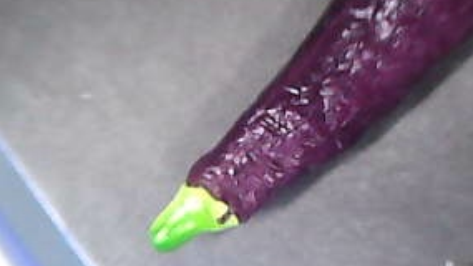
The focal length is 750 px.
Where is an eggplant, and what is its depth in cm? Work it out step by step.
Position in the image: (369, 40)
Endpoints: (308, 35), (395, 106)
Apparent size = √((395 - 308)² + (106 - 35)²) = 112 px
True size ≈ 3.8 cm
Distance = focal length · true size / apparent size = 750 · 3.8 / 112 = 25.4 cm
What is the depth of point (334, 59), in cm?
24.7
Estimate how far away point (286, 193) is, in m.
0.280
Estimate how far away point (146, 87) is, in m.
0.302
